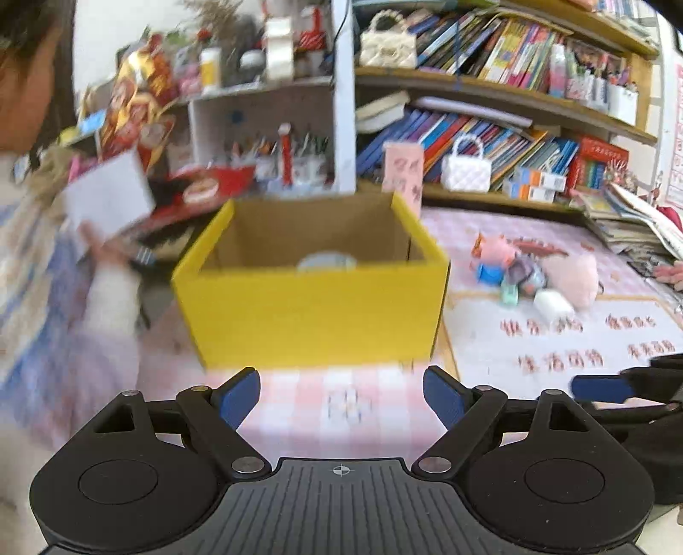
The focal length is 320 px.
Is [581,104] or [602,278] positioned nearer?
[602,278]

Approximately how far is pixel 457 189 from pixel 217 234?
1.877 ft

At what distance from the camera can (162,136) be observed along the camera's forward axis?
2.168 ft

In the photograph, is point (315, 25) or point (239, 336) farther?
point (315, 25)

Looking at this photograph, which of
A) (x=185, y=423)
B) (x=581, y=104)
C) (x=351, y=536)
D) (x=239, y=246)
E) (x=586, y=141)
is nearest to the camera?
(x=351, y=536)

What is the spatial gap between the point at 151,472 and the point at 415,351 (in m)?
0.281

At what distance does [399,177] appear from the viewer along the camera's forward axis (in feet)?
1.906

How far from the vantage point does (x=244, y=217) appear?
0.424 m

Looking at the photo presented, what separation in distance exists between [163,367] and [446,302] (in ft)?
1.162

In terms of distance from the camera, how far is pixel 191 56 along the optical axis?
0.693m

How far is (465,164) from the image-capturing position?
0.666 m

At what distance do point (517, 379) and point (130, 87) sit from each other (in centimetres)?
97.2

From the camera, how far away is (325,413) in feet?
0.883

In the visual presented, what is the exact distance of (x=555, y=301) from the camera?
35.6cm

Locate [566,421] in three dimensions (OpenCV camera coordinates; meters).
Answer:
(0.066, 0.038, 0.072)

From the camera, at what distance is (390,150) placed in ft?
1.829

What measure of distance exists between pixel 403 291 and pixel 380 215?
205 mm

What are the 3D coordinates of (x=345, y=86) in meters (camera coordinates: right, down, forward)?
(0.005, -0.443, 0.576)

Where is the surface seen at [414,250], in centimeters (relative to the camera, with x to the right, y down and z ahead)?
(7.7, -4.8, 33.6)

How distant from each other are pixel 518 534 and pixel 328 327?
0.247 m

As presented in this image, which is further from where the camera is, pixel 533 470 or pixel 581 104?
pixel 581 104

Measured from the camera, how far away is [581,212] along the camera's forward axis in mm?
664

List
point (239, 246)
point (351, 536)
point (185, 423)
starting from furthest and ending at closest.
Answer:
point (239, 246) → point (185, 423) → point (351, 536)
